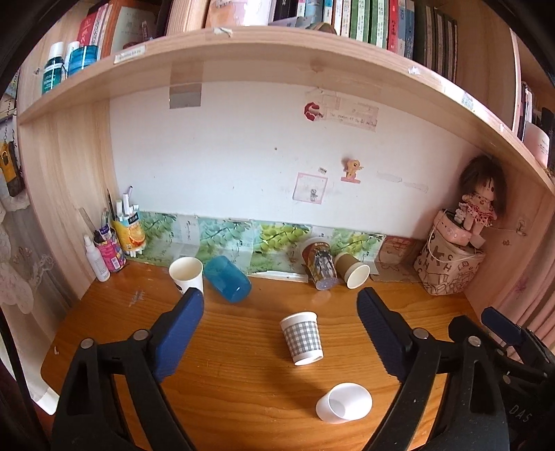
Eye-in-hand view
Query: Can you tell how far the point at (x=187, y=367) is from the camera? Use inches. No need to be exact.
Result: 12in
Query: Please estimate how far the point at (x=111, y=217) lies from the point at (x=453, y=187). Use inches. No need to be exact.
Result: 39in
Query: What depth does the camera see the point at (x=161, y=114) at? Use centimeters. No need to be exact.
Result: 40cm
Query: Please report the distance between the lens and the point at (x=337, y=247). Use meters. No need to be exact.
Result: 0.59m
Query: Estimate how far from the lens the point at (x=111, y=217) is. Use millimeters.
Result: 454mm
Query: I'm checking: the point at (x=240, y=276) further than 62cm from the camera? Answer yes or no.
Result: no
